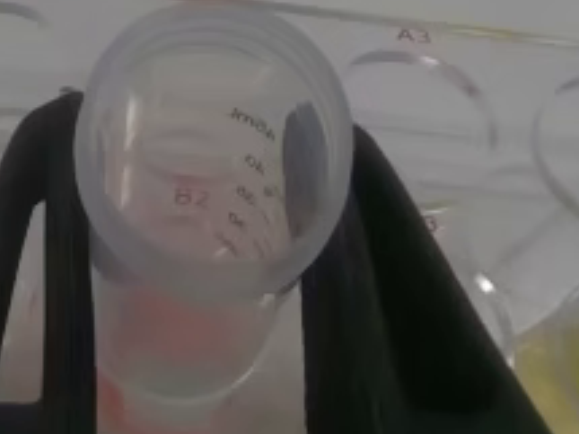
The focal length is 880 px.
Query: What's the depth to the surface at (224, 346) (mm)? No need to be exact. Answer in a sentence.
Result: The camera's distance to the surface at (224, 346) comes out to 120 millimetres.
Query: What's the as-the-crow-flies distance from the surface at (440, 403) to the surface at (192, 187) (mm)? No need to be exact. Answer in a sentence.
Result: The distance of the surface at (440, 403) from the surface at (192, 187) is about 52 millimetres.
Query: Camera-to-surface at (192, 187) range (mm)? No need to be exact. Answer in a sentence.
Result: The surface at (192, 187) is at a depth of 125 millimetres.
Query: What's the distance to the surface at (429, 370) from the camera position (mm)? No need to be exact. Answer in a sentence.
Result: Measured from the camera, the surface at (429, 370) is 90 millimetres away.
